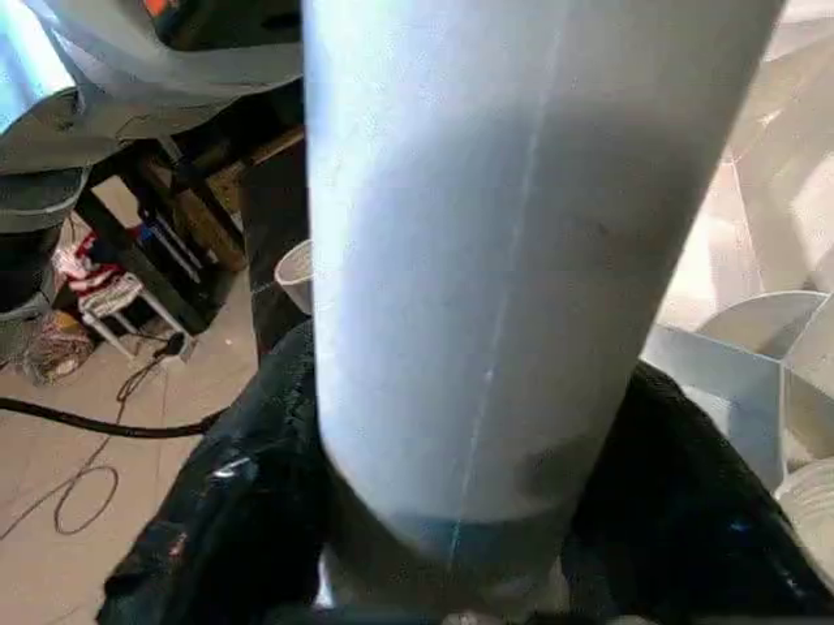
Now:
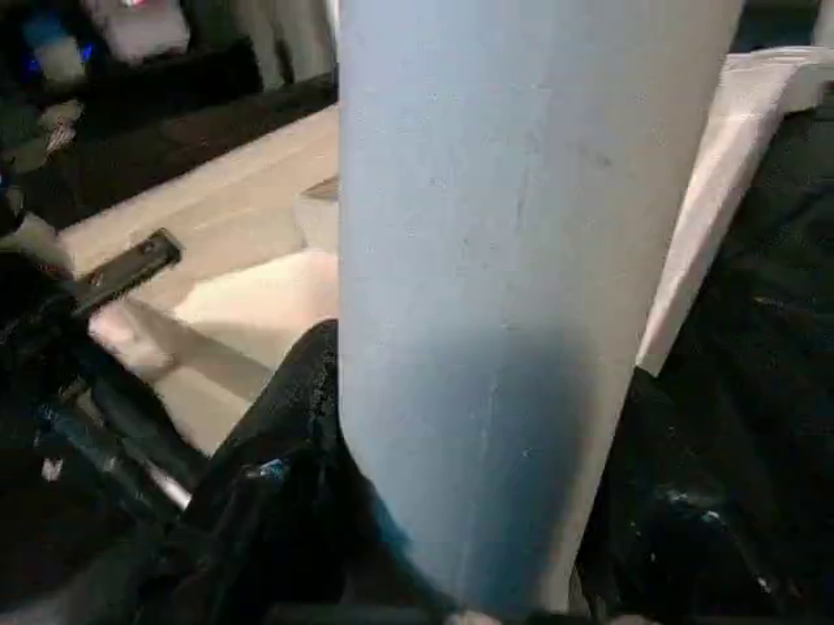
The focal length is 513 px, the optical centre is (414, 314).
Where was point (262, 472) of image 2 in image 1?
on the gripper
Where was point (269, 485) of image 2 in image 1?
on the gripper
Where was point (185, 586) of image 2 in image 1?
on the gripper
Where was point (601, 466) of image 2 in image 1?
on the gripper
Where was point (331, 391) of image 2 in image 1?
on the gripper
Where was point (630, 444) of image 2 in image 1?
on the gripper
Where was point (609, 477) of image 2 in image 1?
on the gripper
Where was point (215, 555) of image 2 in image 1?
on the gripper
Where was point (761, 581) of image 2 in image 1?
on the gripper
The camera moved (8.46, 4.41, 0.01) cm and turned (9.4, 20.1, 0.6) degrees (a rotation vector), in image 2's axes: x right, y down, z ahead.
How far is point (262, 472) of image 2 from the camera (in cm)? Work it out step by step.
Same point in image 1: it moves with the camera, so can't triangulate
Depth by eye ≈ 6.5 cm
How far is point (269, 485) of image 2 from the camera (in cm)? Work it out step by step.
Same point in image 1: it moves with the camera, so can't triangulate
Depth by eye ≈ 6.3 cm
